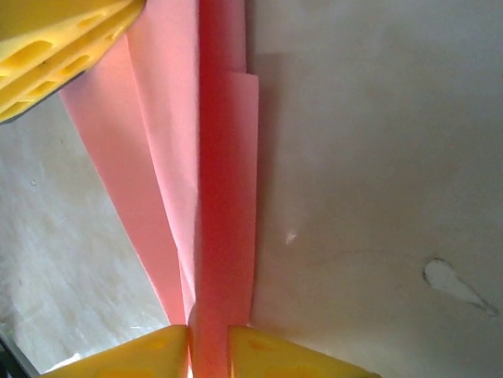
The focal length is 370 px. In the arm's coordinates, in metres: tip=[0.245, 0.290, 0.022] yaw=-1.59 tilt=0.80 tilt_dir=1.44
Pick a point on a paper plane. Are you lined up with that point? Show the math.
Paper plane: at (225, 212)
Where the gripper would land if lowered vertically: (208, 343)
Error right in the picture ≈ -0.001 m
Error up in the picture ≈ 0.034 m
Picture right, in the arm's axes = (cos(yaw), sin(yaw)) = (cos(-1.59), sin(-1.59)) = (-0.019, -1.000)
Picture up, in the arm's axes = (-sin(yaw), cos(yaw)) = (1.000, -0.019)
Move = error right * picture right + error up * picture up = -0.001 * (-0.019, -1.000) + 0.034 * (1.000, -0.019) = (0.034, 0.000) m
New position = tip + move = (0.245, 0.290) + (0.034, 0.000) = (0.279, 0.290) m
Length of the move = sqrt(0.034^2 + 0.000^2) = 0.034 m
Lined up (within 0.02 m)? 0.034 >= 0.02, so no
